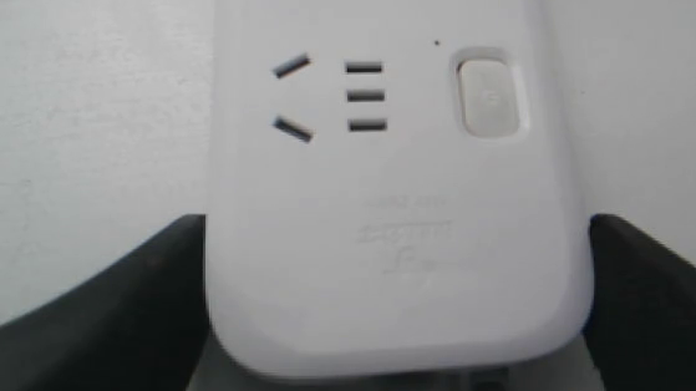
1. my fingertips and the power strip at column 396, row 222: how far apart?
0.014 m
